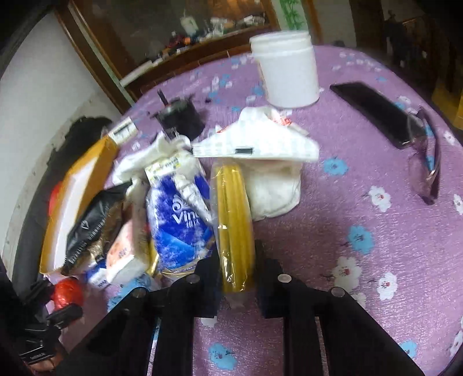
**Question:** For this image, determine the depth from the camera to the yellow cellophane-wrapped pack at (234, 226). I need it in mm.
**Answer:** 94 millimetres

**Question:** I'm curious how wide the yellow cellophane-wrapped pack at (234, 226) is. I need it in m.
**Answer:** 0.021 metres

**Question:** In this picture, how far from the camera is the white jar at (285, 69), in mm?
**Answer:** 169 millimetres

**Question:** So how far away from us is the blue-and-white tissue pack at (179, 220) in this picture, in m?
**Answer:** 0.117 metres

